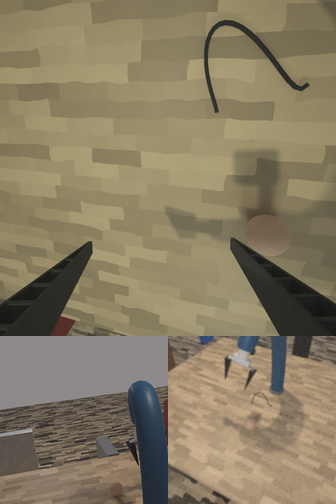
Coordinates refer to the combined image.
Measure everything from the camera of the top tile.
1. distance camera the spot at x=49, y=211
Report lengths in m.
~0.39 metres
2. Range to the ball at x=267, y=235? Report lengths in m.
~0.26 metres
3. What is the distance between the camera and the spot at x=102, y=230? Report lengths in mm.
~375 millimetres
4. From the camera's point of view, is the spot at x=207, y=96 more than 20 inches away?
no
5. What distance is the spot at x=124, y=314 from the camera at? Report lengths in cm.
~43 centimetres
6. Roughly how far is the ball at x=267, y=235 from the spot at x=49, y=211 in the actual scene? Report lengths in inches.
~16 inches
